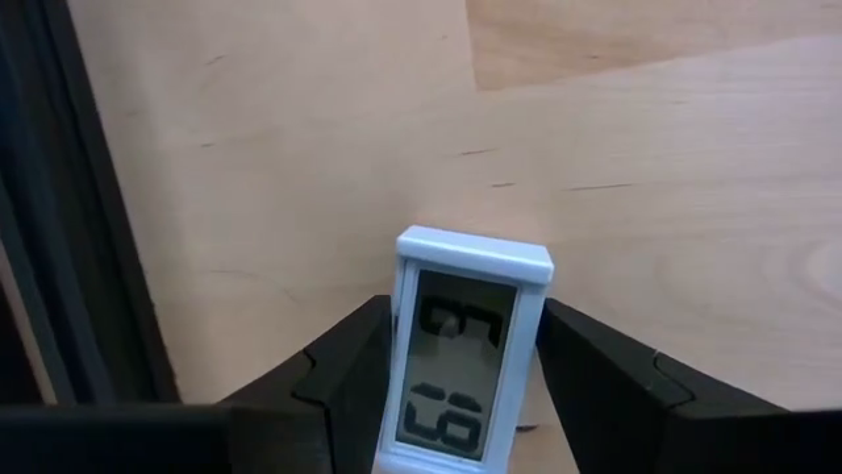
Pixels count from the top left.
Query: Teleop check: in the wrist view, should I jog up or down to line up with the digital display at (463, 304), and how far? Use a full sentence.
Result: Measured in the wrist cam image, the digital display's vertical distance from the end effector's aim line is 1.0 cm up.
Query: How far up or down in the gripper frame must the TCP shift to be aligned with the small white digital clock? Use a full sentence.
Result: In the end effector frame, the vertical misalignment between the approach axis and the small white digital clock is 1.7 cm up.
